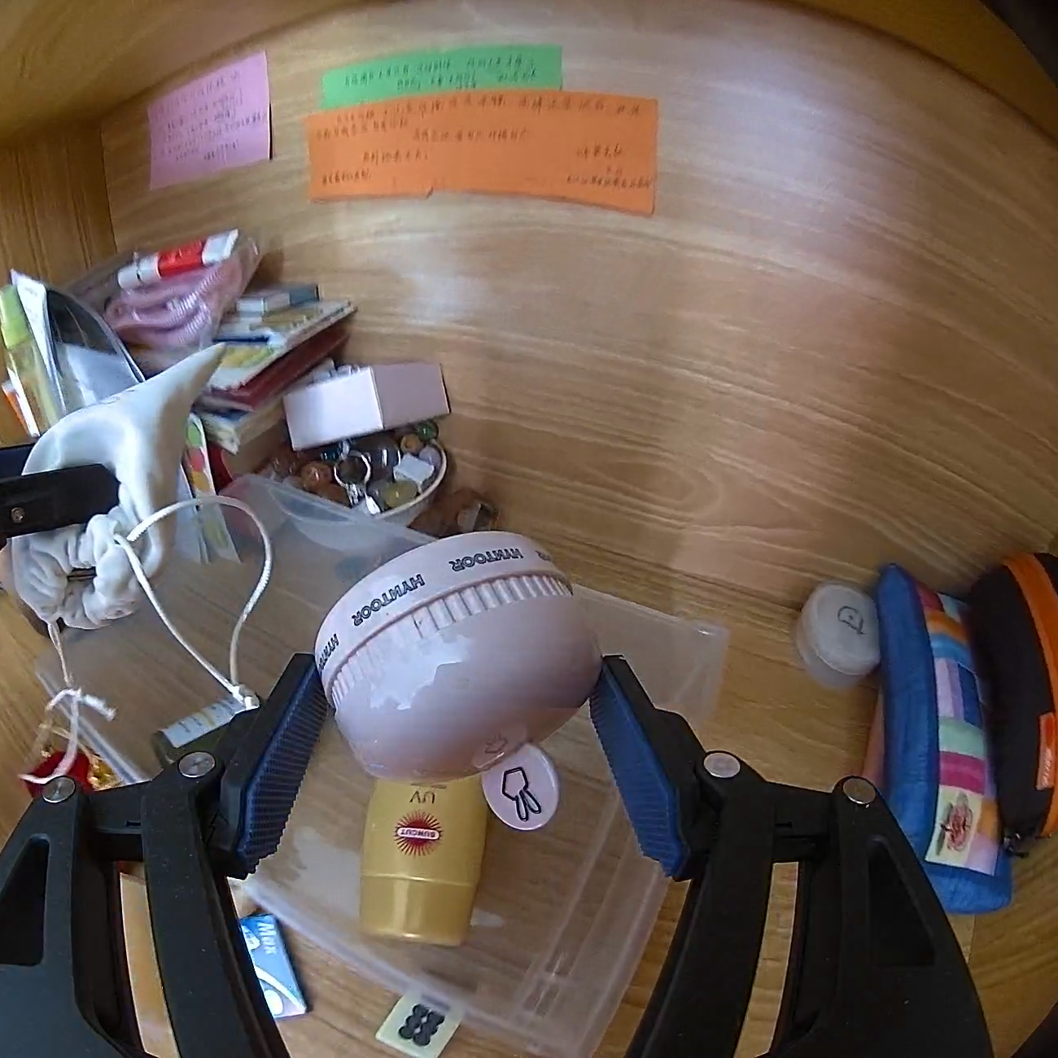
How wide should I open the fingers to get around the round pink jar at (455, 659)?
About 0.056m.
How long is the small pink box at (373, 403), as best you can tell?
About 0.098m.
How far does the camera sit from the yellow sunscreen tube at (422, 863)?
About 0.157m.
For this image, determine the depth of the white round container at (841, 631).
About 0.228m.
Looking at this photo, is the round pink jar at (455, 659) or the small pink box at (373, 403) farther from where the picture was taken?
The small pink box.
